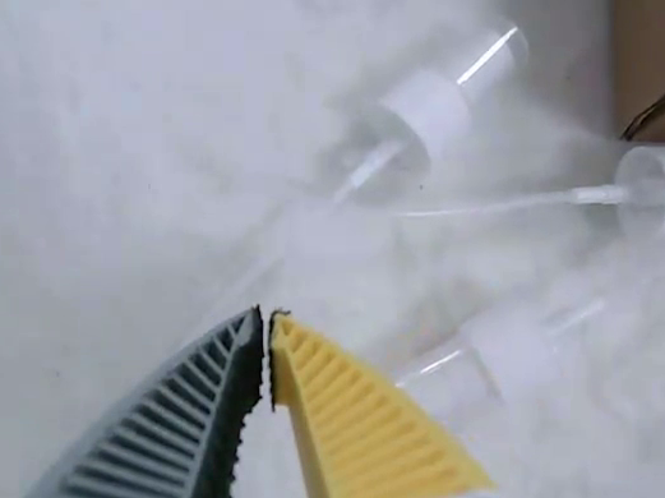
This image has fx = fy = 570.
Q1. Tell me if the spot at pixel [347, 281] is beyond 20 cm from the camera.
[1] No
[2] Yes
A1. [1] No

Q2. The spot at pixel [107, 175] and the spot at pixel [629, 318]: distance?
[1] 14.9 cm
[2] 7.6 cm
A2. [1] 14.9 cm

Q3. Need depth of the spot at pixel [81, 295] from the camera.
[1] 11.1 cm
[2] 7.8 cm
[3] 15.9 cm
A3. [3] 15.9 cm

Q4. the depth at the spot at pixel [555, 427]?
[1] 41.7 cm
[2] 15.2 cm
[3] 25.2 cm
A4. [2] 15.2 cm

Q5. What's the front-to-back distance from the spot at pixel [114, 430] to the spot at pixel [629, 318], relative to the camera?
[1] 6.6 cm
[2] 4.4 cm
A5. [1] 6.6 cm

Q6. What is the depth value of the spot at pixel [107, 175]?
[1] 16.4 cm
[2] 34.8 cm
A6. [1] 16.4 cm

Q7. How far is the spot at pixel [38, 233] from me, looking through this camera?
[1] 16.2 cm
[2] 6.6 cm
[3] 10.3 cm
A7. [1] 16.2 cm

